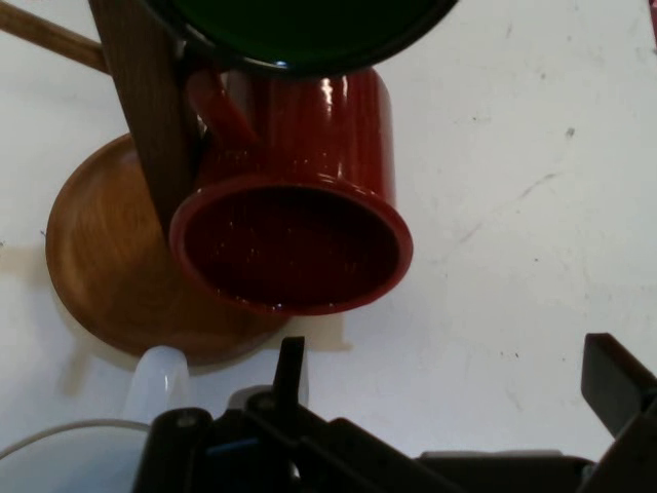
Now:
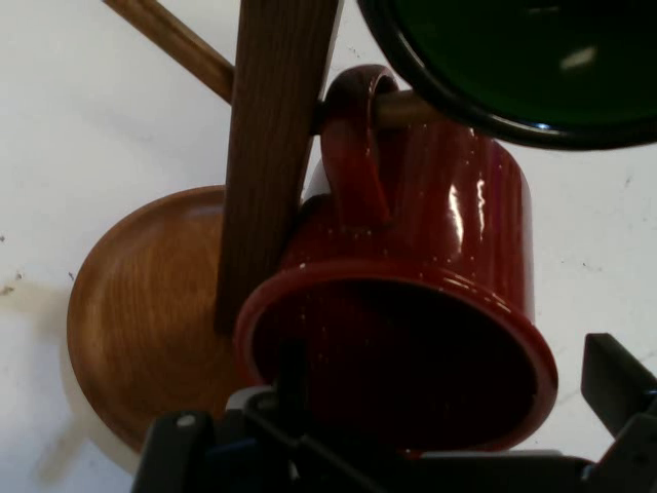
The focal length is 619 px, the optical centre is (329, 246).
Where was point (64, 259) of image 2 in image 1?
[32, 221]
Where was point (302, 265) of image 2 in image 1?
[199, 190]
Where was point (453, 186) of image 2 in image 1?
[307, 103]
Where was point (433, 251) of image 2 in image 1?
[295, 156]
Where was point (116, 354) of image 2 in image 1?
[95, 287]
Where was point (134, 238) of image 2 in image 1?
[83, 191]
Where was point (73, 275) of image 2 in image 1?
[44, 232]
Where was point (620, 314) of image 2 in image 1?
[510, 155]
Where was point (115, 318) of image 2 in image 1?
[86, 260]
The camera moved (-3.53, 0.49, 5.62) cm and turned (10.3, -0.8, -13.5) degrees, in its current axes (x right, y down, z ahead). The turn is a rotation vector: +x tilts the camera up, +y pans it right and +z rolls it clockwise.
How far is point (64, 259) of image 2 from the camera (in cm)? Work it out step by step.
Match in image 1: (32, 221)
Lens distortion: small
Corrected for the turn = (32, 221) rotated by (-10.3, 0.8, 13.5) degrees = (44, 264)
Shift in x = 44 - 64 = -20 px
Pixels from centre = 44 - 329 = -285 px
Depth = (focal length · move right - pixels from centre · move ahead) / shift = (619 · (-3.53) - (-285) · 5.62) / (-20) = (-2185.07 - (-1601.7)) / (-20) = -583.37 / (-20) = 29.2 cm
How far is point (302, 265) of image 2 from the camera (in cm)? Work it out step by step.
Match in image 1: (199, 190)
Lens distortion: small
Corrected for the turn = (199, 190) rotated by (-10.3, 0.8, 13.5) degrees = (212, 273)
Shift in x = 212 - 302 = -90 px
Pixels from centre = 212 - 329 = -117 px
Depth = (focal length · move right - pixels from centre · move ahead) / shift = (619 · (-3.53) - (-117) · 5.62) / (-90) = (-2185.07 - (-657.54)) / (-90) = -1527.53 / (-90) = 17.0 cm
